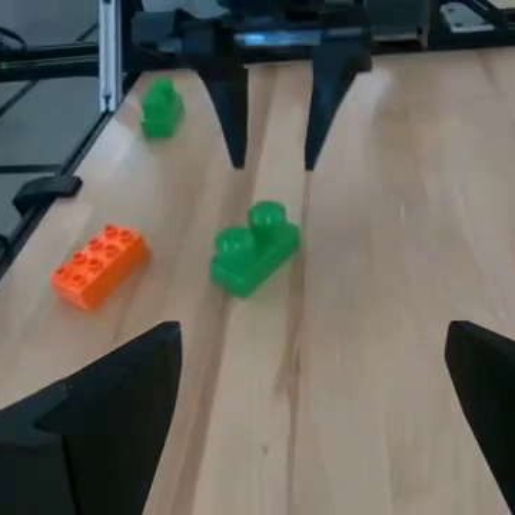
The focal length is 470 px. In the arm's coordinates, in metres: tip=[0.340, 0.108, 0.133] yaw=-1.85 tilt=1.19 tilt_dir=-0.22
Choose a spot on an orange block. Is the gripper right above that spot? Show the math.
Orange block: pixel (113, 255)
Spot straight below the gripper: below the image
Offset right in the image ~ -0.135 m
Offset up in the image ~ 0.169 m
Image right, in the arm's axes = (cos(yaw), sin(yaw)) = (cos(-1.85), sin(-1.85)) = (-0.276, -0.961)
Image up, in the arm's axes = (-sin(yaw), cos(yaw)) = (0.961, -0.276)
Move = offset right * image right + offset up * image up = -0.135 * (-0.276, -0.961) + 0.169 * (0.961, -0.276) = (0.200, 0.083) m
New position = tip + move = (0.340, 0.108) + (0.200, 0.083) = (0.540, 0.191) m
Distance to move = sqrt(0.200**2 + 0.083**2) = 0.217 m
Lined up (within 0.02 m)? 0.217 >= 0.02, so no
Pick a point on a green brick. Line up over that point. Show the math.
Green brick: pixel (256, 248)
Spot straight below the gripper: below the image
Offset right in the image ~ -0.035 m
Offset up in the image ~ 0.158 m
Image right, in the arm's axes = (cos(yaw), sin(yaw)) = (cos(-1.85), sin(-1.85)) = (-0.276, -0.961)
Image up, in the arm's axes = (-sin(yaw), cos(yaw)) = (0.961, -0.276)
Move = offset right * image right + offset up * image up = -0.035 * (-0.276, -0.961) + 0.158 * (0.961, -0.276) = (0.161, -0.010) m
New position = tip + move = (0.340, 0.108) + (0.161, -0.010) = (0.501, 0.098) m
Distance to move = sqrt(0.161**2 + (-0.010)**2) = 0.161 m
Lined up to begin with (within 0.02 m)? 0.161 >= 0.02, so no
